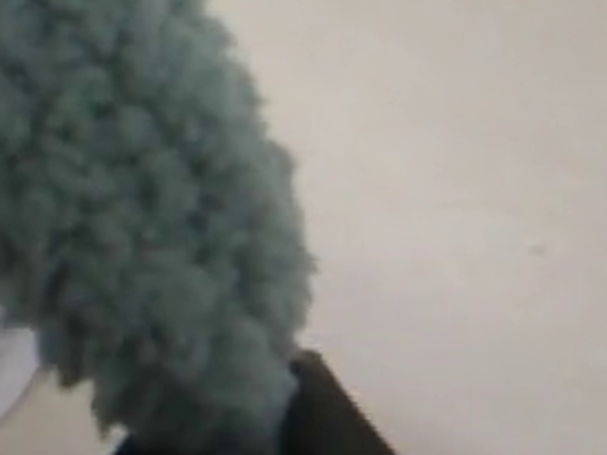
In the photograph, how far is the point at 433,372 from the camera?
0.276 m

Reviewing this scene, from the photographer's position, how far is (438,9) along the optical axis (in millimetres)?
270

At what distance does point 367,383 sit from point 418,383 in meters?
0.013

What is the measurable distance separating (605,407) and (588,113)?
7.5cm

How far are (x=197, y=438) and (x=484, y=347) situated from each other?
0.193m

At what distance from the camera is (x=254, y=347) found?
9.5 centimetres

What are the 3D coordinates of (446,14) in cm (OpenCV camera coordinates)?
(3.5, -5.3, 27.1)

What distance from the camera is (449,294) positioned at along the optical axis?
0.906 feet

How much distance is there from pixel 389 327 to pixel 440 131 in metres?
0.050

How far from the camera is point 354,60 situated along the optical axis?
265mm

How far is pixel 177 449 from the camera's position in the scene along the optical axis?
0.306 ft

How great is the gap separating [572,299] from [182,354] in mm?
210

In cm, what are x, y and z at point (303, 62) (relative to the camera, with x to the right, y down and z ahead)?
(0.0, -4.0, 26.1)

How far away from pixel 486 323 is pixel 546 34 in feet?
0.243

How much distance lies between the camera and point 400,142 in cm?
27.0

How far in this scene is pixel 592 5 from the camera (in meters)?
0.283

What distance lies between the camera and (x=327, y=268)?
267 millimetres

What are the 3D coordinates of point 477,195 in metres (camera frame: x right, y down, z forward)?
(0.043, -0.008, 0.277)
